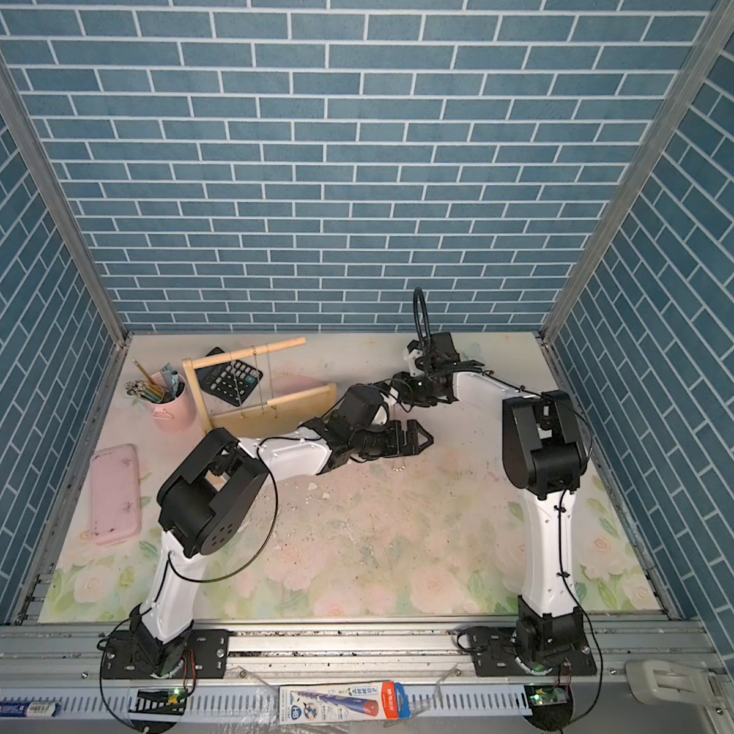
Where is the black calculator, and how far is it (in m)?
(232, 383), 1.096 m
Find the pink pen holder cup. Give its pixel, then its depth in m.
(178, 415), 0.981 m
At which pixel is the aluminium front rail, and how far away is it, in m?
(68, 679), 0.741 m
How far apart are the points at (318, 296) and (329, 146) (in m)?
0.38
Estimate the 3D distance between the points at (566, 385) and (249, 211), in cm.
91.9
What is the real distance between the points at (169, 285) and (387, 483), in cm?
72.0
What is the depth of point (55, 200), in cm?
94.0
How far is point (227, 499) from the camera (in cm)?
52.2
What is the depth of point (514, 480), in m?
0.64
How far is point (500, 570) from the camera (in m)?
0.85
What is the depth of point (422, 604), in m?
0.81
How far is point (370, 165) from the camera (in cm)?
91.4
